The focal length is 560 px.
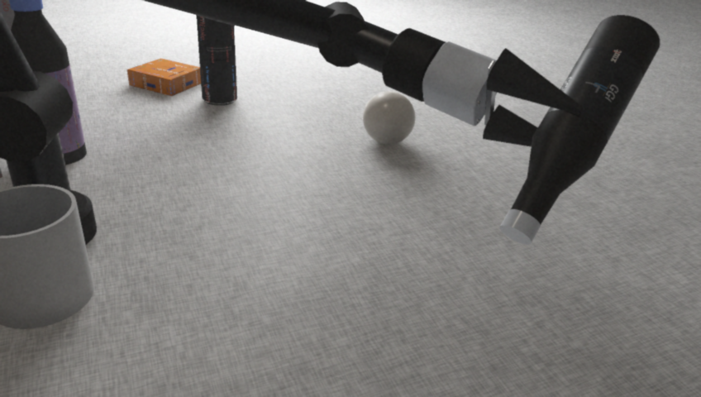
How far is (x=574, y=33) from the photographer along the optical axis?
55.44 inches

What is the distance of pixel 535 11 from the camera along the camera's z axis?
5.331 feet

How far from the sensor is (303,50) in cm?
112.6

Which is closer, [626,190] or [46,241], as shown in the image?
[46,241]

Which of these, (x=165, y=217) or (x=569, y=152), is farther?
(x=165, y=217)

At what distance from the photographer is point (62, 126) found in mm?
480

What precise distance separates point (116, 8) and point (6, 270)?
110.2 centimetres

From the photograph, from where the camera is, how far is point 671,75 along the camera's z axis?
113.4cm

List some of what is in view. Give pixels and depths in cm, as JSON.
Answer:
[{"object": "ball", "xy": [388, 117], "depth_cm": 71.2}, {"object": "can", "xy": [216, 61], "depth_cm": 80.3}, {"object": "box", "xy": [164, 76], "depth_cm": 85.9}, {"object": "bottle", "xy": [588, 132], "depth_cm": 48.4}]

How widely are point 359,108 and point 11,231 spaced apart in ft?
1.737

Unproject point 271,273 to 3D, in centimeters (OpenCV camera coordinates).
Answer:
(-7.1, 6.7, 50.3)

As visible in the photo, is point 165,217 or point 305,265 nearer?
point 305,265

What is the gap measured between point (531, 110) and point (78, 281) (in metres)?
0.721

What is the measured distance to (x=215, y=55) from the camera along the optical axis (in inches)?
31.44

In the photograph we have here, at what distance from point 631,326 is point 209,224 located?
0.399 metres

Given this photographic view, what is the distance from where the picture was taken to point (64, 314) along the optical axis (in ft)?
1.427

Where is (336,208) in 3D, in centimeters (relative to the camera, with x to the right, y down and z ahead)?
(-1.5, 1.1, 60.6)

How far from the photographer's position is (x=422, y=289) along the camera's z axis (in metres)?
0.496
